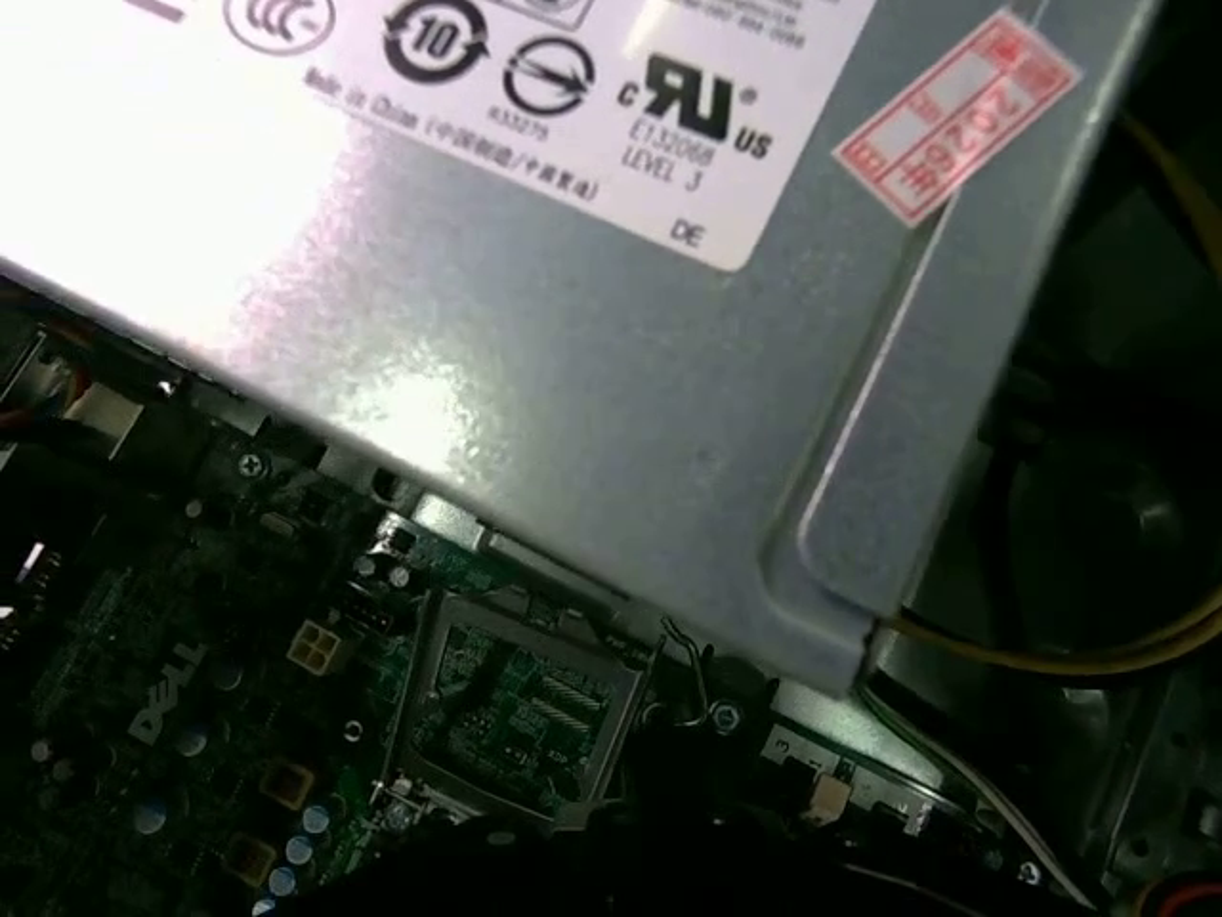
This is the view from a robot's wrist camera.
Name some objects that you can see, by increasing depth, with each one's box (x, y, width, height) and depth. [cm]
silver metal power supply: [0, 0, 1159, 692], 4.5 cm
yellow cable: [886, 588, 336, 90], 13.2 cm
green computer motherboard: [0, 424, 622, 491], 18.1 cm

